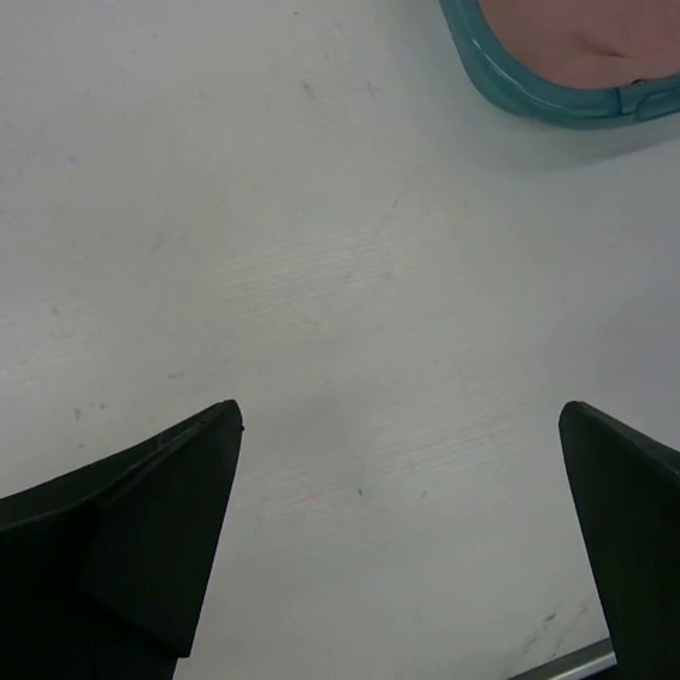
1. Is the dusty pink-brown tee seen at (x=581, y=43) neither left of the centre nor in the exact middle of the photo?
yes
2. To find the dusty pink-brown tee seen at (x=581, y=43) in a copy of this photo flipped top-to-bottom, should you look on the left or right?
right
